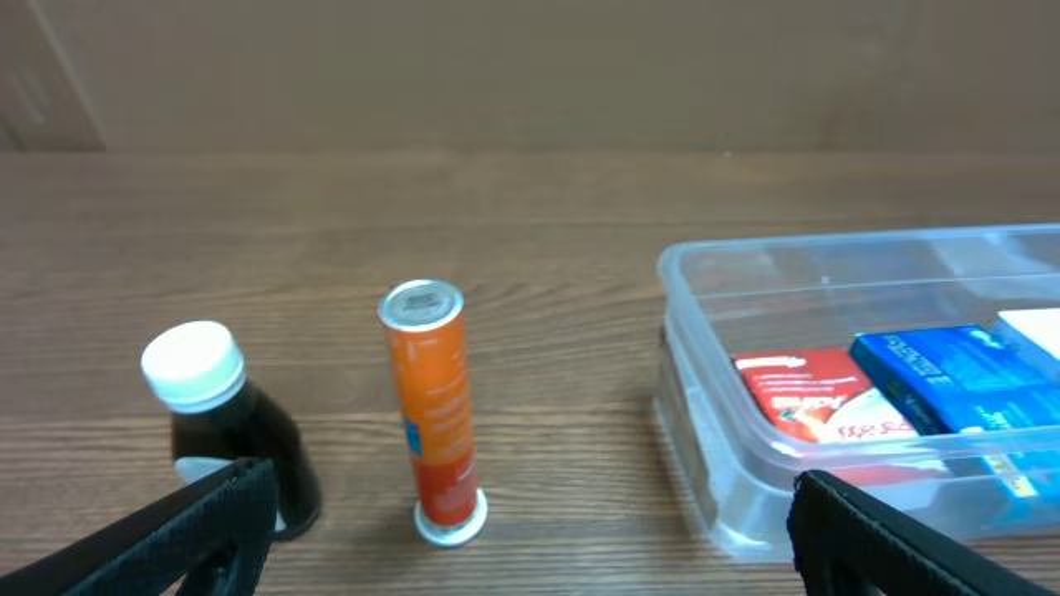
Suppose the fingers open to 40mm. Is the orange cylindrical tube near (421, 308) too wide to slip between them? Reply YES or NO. NO
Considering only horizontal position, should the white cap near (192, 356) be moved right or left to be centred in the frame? right
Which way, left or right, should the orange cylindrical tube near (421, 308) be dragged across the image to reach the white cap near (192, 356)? left
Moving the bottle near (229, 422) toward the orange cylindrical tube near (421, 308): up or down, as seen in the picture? up
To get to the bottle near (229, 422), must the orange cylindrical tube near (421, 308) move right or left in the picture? left
